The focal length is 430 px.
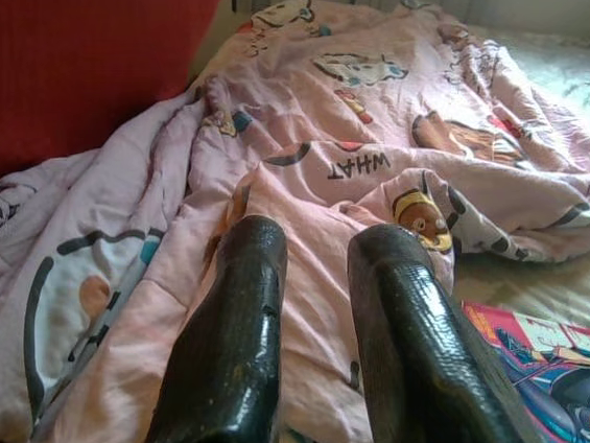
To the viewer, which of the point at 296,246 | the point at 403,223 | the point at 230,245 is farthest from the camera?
the point at 403,223

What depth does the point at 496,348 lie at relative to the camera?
15.43 inches

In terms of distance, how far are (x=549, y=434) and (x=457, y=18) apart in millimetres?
1331

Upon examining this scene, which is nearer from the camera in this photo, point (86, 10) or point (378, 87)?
point (86, 10)

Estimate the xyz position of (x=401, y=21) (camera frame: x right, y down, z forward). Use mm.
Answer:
(264, -496, 1056)

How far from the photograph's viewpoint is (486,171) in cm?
47.5

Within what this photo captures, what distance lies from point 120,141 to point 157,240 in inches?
5.83

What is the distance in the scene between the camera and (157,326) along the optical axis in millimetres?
329

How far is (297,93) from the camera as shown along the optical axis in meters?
0.745

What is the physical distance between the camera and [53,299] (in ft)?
1.037

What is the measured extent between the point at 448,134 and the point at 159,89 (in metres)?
0.450

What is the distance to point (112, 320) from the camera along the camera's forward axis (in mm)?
335

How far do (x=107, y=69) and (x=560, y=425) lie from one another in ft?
1.768

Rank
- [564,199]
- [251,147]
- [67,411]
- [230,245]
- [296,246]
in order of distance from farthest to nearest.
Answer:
1. [251,147]
2. [564,199]
3. [296,246]
4. [67,411]
5. [230,245]

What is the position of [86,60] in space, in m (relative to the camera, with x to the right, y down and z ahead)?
(-0.205, -0.158, 0.411)

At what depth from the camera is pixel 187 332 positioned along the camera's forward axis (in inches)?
2.69

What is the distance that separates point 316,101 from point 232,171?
269mm

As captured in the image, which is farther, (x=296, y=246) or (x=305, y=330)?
(x=296, y=246)

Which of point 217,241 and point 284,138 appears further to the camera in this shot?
point 284,138

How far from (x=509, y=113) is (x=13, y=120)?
2.541ft

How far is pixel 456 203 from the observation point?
0.445 metres

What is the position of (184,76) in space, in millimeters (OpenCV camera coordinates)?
(-175, -228, 667)

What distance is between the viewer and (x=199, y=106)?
0.651 m
